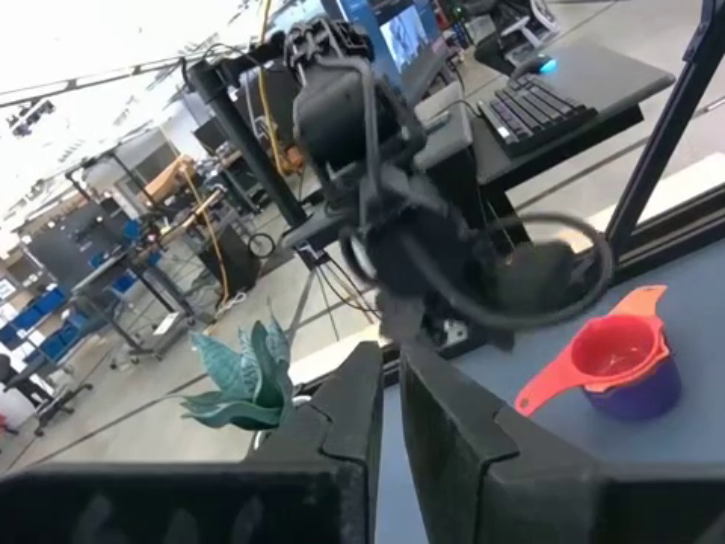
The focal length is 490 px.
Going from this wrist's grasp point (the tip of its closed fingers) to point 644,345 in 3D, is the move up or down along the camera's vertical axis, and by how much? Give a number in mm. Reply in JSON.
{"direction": "down", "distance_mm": 44}

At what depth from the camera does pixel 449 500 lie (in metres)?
0.070

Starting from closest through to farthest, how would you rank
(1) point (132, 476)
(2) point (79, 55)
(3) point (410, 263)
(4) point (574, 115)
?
(1) point (132, 476), (3) point (410, 263), (4) point (574, 115), (2) point (79, 55)

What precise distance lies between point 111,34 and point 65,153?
47.87 inches

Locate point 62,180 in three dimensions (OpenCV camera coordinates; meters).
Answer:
(-2.921, -0.889, 4.629)

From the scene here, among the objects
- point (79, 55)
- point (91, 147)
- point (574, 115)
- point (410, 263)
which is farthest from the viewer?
point (91, 147)

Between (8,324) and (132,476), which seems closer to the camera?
(132,476)

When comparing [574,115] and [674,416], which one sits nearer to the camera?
[674,416]

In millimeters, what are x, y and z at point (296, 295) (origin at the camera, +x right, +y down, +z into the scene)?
(-515, 182, 3784)

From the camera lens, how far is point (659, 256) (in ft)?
1.862

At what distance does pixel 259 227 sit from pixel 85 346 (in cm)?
233.6

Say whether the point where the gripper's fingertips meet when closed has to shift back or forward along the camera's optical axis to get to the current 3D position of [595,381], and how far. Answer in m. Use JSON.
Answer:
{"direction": "forward", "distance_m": 0.308}

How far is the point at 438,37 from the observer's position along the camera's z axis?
4.252ft

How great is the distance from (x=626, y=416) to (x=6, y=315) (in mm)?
5660

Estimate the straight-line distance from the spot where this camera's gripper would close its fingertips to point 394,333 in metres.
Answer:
0.268

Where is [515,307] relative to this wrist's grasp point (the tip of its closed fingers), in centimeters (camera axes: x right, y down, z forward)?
(10.4, 0.6, 24.8)

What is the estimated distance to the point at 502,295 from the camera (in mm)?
362

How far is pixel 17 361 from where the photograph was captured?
4.693 meters

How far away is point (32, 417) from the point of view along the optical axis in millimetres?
4830

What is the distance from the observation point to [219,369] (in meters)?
0.604

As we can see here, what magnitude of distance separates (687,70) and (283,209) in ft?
2.648

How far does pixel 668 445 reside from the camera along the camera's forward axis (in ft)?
1.317

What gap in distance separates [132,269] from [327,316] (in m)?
2.326

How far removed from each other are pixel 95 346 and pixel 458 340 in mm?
5557

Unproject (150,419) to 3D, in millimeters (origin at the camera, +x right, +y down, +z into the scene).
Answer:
(-1562, 1082, 3511)

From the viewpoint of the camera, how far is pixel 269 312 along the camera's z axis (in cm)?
384.1

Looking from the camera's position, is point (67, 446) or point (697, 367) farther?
point (67, 446)
